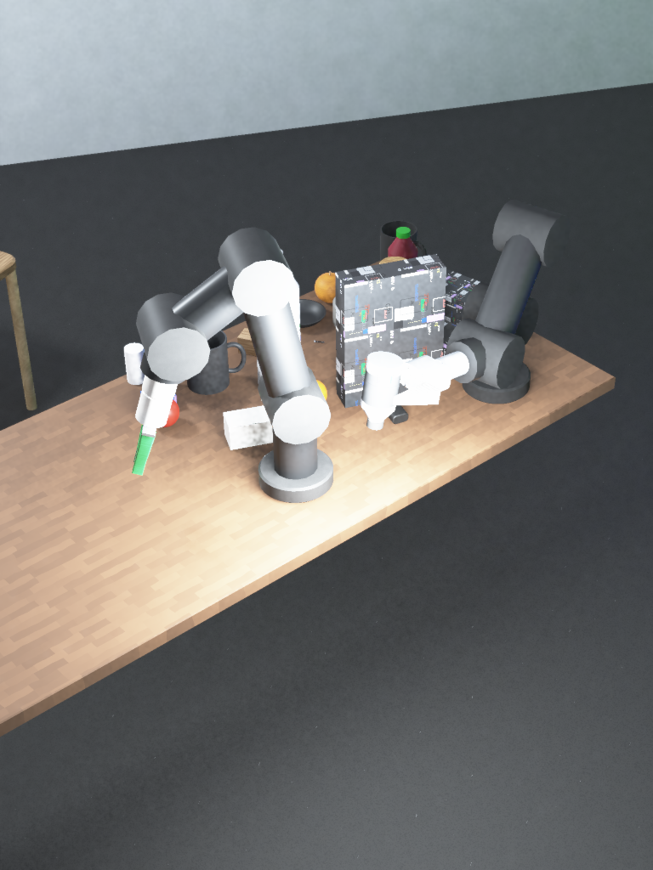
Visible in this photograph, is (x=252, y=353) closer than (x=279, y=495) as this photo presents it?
No

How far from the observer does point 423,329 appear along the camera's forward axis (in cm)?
292.3

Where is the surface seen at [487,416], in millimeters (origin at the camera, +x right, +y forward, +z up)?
(317, 2947, 36)

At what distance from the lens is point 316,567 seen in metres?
3.528

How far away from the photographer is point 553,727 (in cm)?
312.0

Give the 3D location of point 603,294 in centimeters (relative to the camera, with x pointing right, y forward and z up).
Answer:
(83.0, 449.5, 42.2)

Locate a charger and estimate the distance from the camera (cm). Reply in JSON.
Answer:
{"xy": [399, 415], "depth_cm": 292.0}

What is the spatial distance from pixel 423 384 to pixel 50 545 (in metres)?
0.719

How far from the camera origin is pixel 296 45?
17.261 ft

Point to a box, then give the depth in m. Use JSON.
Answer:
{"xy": [387, 317], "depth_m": 2.880}

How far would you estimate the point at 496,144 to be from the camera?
17.453ft

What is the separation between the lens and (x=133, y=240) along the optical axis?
4793 millimetres

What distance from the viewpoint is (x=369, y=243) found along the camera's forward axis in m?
4.760

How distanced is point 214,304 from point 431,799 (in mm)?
1131

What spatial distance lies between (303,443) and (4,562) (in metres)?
0.563

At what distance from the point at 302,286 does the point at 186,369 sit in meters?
2.072

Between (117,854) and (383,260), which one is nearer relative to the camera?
(117,854)

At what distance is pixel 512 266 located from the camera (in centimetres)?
284.5

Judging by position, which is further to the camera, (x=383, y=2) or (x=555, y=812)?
(x=383, y=2)
